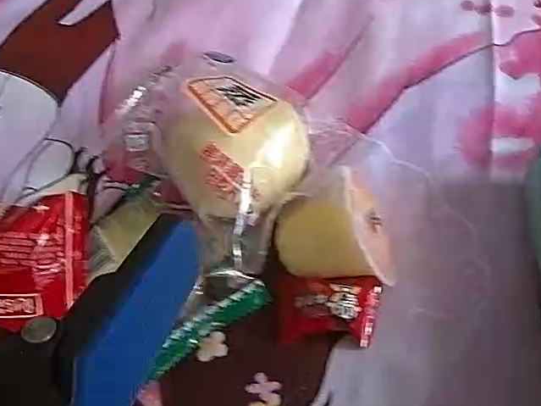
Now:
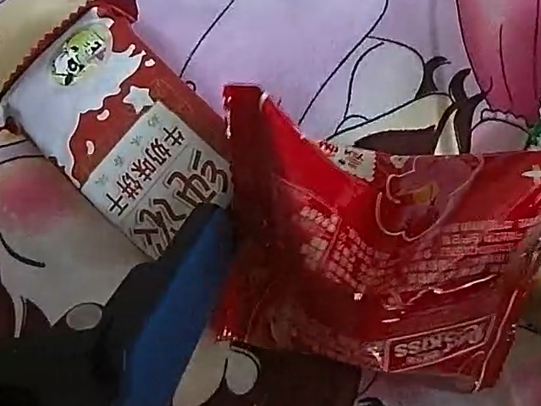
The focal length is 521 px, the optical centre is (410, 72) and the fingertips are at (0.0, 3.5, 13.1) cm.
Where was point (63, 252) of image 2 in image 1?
out of view
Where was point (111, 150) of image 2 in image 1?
out of view
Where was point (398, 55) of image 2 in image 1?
[59, 149]
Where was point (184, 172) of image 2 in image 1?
out of view
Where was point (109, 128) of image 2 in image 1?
out of view
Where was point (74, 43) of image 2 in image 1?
out of view
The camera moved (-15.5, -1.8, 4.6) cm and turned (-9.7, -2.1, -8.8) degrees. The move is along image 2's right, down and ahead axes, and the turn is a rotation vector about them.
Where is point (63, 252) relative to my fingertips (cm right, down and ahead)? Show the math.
Match in image 1: out of view, so can't triangulate
Depth ≈ 11.6 cm
Right of the camera ≈ -9.8 cm
Down from the camera ≈ 5.0 cm
From the fingertips = (right, down, depth) - fingertips = (-9.8, 5.0, 11.6) - (0.0, 3.5, 13.1) = (-9.8, 1.5, -1.5) cm
Is that point where the fingertips would close? no
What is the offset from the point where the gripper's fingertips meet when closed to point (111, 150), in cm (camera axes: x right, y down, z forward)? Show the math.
Match in image 1: out of view, so can't triangulate
Depth ≈ 11.1 cm
Right of the camera ≈ -7.3 cm
Down from the camera ≈ 1.9 cm
From the fingertips = (right, down, depth) - fingertips = (-7.3, 1.9, 11.1) - (0.0, 3.5, 13.1) = (-7.3, -1.6, -2.0) cm
Is that point where the fingertips would close? no
